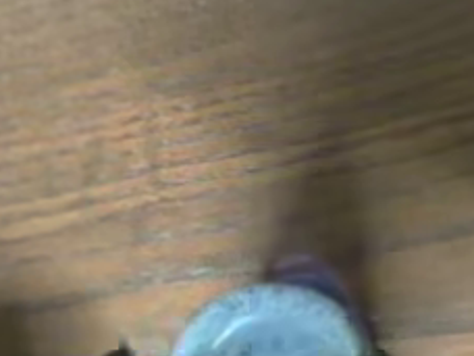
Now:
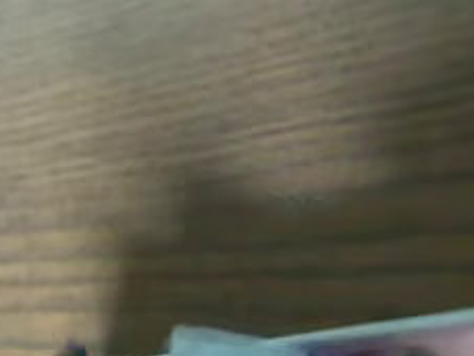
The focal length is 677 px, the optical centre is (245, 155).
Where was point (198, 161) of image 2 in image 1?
out of view
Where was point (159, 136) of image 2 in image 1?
out of view
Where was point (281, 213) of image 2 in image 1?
out of view
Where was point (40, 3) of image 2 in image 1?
out of view
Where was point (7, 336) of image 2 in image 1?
out of view
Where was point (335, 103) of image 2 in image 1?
out of view
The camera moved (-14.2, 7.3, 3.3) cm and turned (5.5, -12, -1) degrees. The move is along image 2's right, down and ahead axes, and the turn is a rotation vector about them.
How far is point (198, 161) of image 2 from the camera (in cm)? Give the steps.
In image 1: out of view, so can't triangulate
Estimated depth ≈ 25.8 cm
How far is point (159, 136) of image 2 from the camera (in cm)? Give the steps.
In image 1: out of view, so can't triangulate
Estimated depth ≈ 26.7 cm
